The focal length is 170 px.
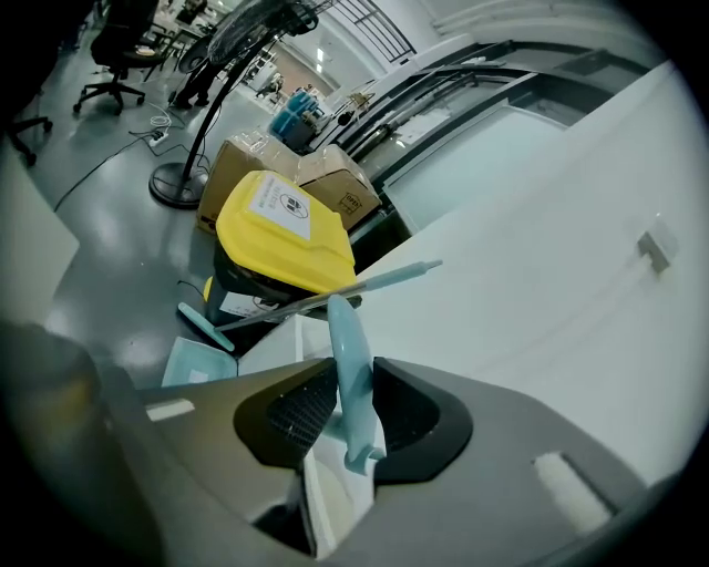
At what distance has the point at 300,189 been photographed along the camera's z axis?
1.611 feet

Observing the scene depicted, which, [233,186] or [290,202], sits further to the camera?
[233,186]

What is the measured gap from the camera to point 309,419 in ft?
0.240

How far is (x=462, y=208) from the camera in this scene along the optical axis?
347 mm

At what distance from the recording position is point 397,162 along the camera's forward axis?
1.042 metres

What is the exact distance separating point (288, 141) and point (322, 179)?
2.699 meters

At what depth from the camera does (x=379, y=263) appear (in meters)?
0.467

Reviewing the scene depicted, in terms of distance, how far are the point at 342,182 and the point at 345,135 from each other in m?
2.433

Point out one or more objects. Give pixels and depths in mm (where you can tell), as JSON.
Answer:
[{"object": "yellow-lidded bin", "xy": [283, 227], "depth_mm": 333}, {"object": "pan", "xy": [195, 364]}, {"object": "handle", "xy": [349, 354], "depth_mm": 99}]

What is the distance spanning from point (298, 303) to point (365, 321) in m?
0.193

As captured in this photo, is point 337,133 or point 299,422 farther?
point 337,133

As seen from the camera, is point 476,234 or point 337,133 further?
point 337,133

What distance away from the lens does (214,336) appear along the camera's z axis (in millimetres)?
463

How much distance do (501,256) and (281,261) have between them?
43.9cm

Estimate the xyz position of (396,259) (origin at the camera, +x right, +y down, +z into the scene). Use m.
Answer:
(0.108, -0.051, 0.434)

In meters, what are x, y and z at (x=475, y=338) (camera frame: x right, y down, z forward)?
(0.227, 0.111, 0.265)

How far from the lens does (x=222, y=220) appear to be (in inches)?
10.00

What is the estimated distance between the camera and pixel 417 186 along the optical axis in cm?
97.6
